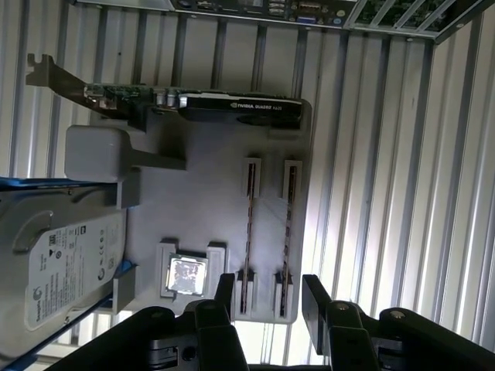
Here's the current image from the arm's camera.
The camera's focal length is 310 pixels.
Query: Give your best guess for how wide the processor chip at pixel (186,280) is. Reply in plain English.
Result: About 3.5 centimetres across.
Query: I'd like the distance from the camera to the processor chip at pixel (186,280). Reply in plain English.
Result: The depth is 28.5 centimetres.
